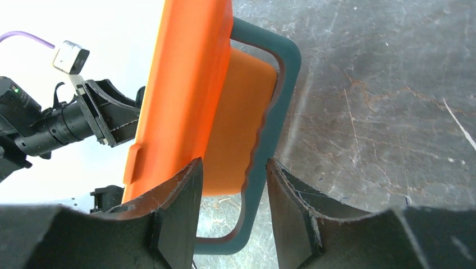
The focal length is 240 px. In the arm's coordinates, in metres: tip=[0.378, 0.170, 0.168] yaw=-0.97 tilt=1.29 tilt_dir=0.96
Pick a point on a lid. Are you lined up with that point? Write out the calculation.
Lid: at (179, 84)
Spot straight below the gripper: (355, 174)
Offset right in the picture ≈ -0.018 m
Offset up in the picture ≈ 0.050 m
Picture right, in the arm's axes = (cos(yaw), sin(yaw)) = (cos(-0.97), sin(-0.97)) = (0.565, -0.825)
Picture up, in the arm's axes = (-sin(yaw), cos(yaw)) = (0.825, 0.565)
Move = offset right × picture right + offset up × picture up = -0.018 × (0.565, -0.825) + 0.050 × (0.825, 0.565) = (0.031, 0.043) m
New position = tip + move = (0.378, 0.170) + (0.031, 0.043) = (0.409, 0.213) m
Length of the move = √(0.031² + 0.043²) = 0.053 m
Lined up (within 0.02 m)? 0.053 ≥ 0.02, so no
